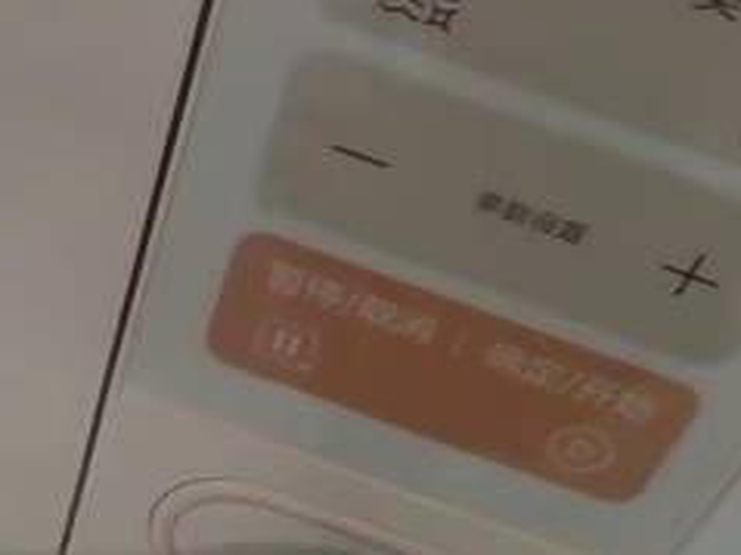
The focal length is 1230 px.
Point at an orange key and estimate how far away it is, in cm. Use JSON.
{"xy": [444, 367], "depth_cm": 15.0}
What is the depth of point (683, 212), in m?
0.131
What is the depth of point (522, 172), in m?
0.132
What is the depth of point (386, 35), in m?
0.127
